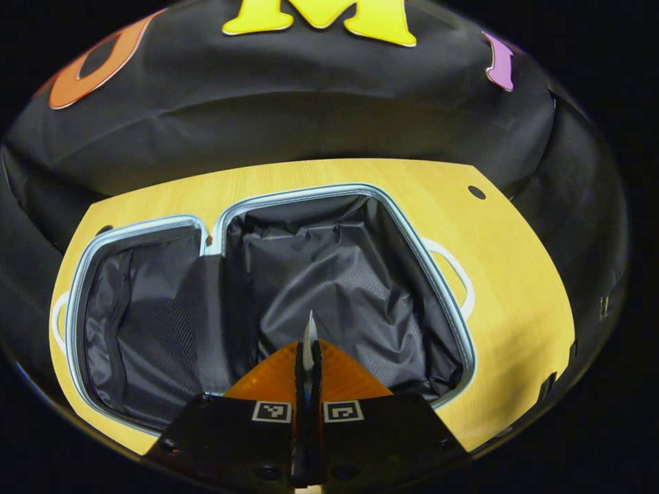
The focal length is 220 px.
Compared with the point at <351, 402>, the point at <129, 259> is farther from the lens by 0.131 m.
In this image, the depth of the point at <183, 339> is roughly 0.151 m.
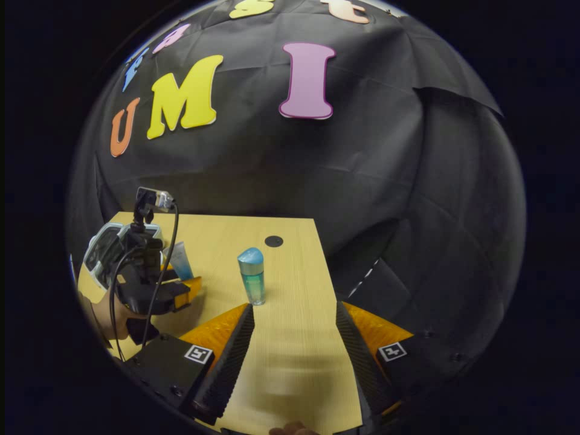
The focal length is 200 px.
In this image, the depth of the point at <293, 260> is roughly 0.562 m.
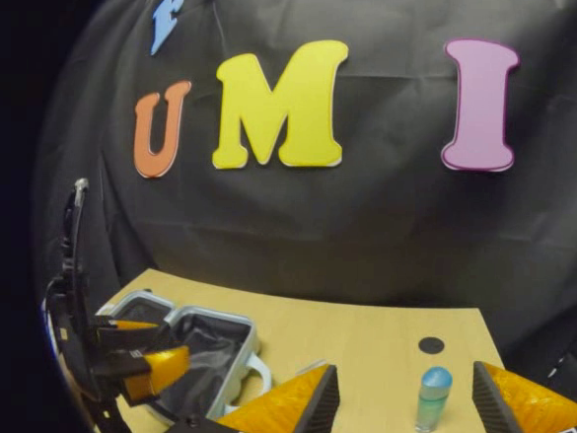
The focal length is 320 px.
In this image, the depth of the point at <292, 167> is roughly 0.777 m.
